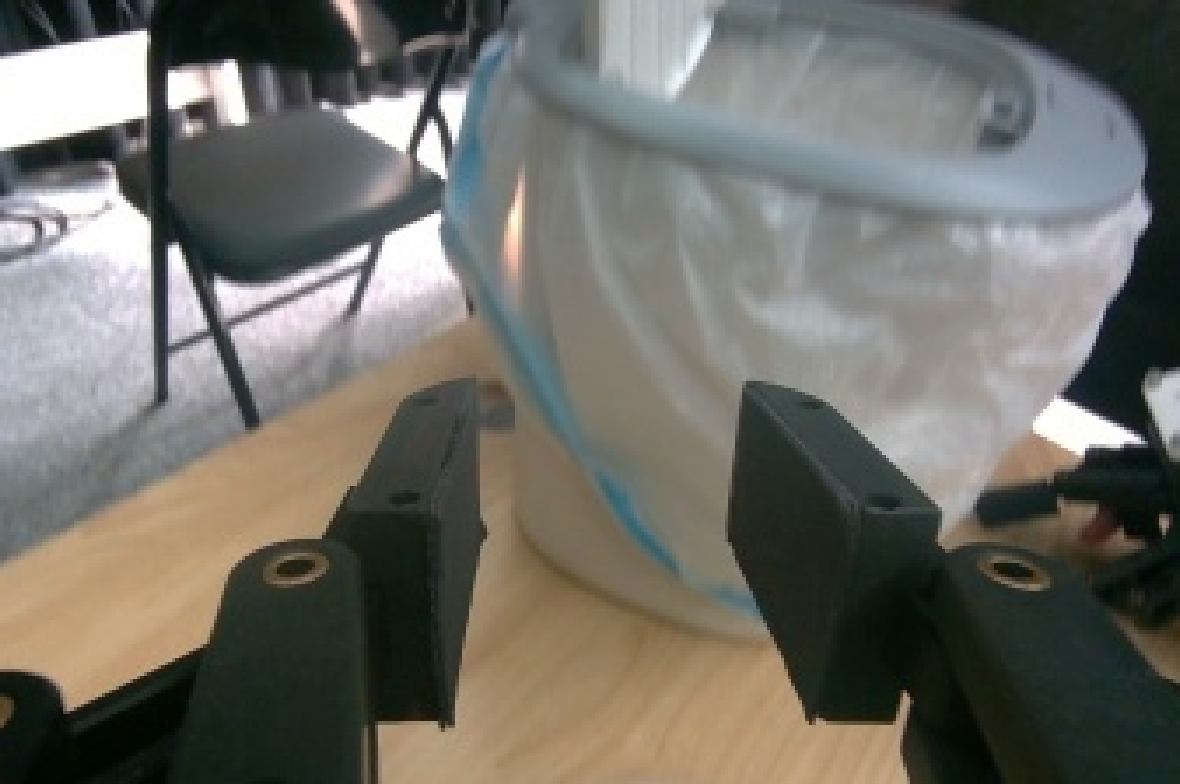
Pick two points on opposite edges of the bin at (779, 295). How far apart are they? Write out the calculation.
Actual size ≈ 20.7 cm
Edges: (484, 320), (1101, 320)
Size in pixels = 1101 - 484 = 617 px
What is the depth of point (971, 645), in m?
0.06
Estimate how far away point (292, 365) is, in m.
1.42
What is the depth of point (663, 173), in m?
0.22
